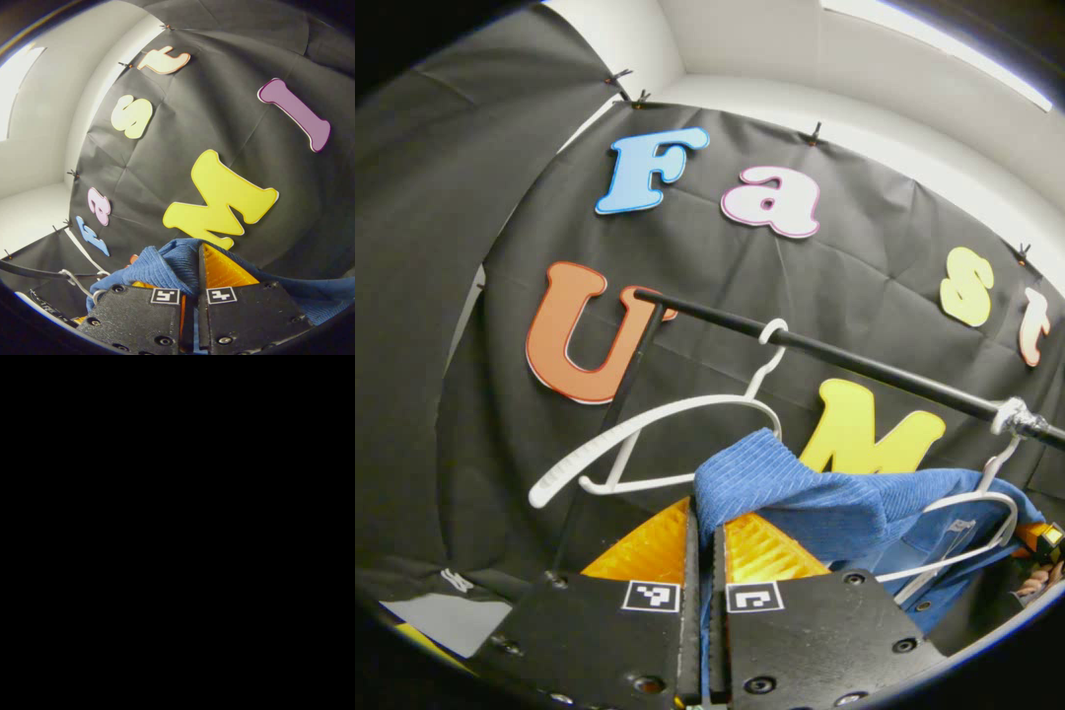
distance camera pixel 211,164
491 mm.
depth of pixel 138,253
679 mm.
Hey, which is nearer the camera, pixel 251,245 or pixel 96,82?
Pixel 251,245.
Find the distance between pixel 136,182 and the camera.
632 mm.
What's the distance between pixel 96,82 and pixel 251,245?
1731 mm.
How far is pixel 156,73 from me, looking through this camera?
561 mm.
